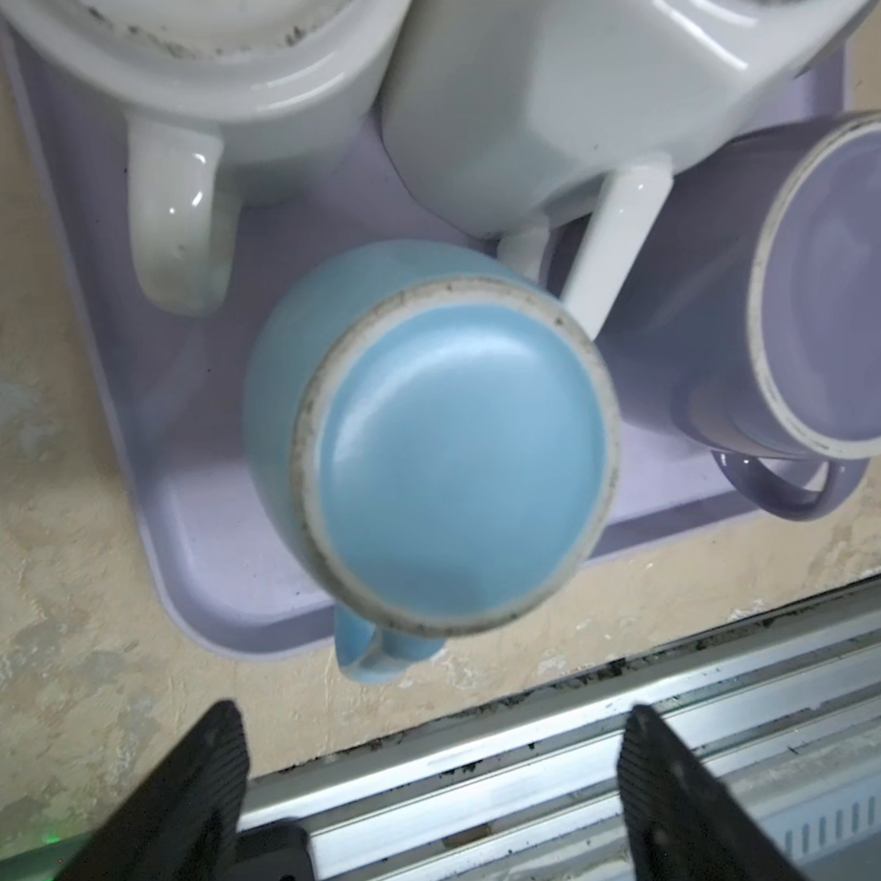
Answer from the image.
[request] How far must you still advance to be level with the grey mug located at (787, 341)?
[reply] The along-axis distance from the fingertips to the grey mug located at (787, 341) works out to 5.7 centimeters.
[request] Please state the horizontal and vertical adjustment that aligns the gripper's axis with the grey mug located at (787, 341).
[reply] The in-plane displacement from the gripper axis to the grey mug located at (787, 341) amounts to 8.2 centimeters right and 4.8 centimeters up.
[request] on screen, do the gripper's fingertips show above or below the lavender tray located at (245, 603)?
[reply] In the picture, the gripper's fingertips are below the lavender tray located at (245, 603).
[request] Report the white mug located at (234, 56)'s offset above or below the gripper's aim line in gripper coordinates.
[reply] In the gripper's frame, the vertical correction needed to align with the white mug located at (234, 56) is 9.9 centimeters up.
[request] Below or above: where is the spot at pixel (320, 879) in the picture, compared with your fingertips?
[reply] In the picture, the spot at pixel (320, 879) is below the fingertips.
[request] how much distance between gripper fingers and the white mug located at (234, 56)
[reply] The white mug located at (234, 56) lies roughly 11.5 centimeters from the fingertips.
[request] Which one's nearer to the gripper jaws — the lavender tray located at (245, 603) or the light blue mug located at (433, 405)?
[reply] Measured against the lavender tray and the light blue mug located at (433, 405), the gripper tips sit closer to the light blue mug.
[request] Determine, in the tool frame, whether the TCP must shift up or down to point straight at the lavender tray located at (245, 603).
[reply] In gripper coordinates, pointing straight at the lavender tray located at (245, 603) requires the gripper to move down.
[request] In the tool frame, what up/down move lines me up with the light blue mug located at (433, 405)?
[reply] The up/down move of the end effector in its own frame that lines it up with the light blue mug located at (433, 405) is 5.2 centimeters up.
